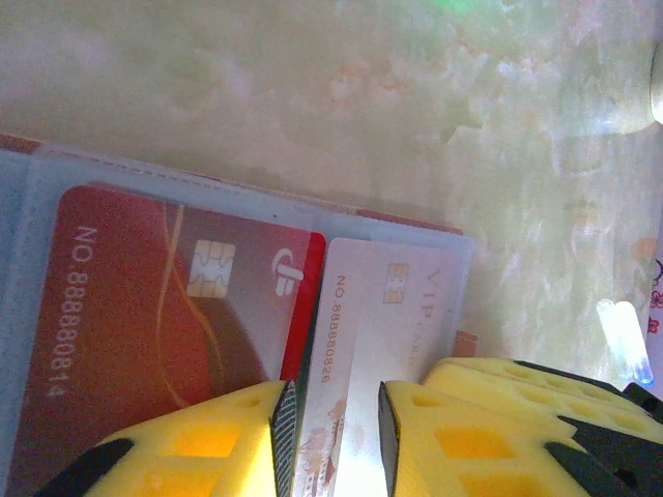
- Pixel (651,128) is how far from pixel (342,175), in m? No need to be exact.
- 0.40m
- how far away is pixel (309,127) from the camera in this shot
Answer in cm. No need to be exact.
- 10cm
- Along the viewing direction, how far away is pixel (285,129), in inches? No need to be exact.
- 4in
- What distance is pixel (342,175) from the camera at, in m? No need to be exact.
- 0.11m
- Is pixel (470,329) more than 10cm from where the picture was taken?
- yep
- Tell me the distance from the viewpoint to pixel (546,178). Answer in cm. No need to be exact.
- 21cm
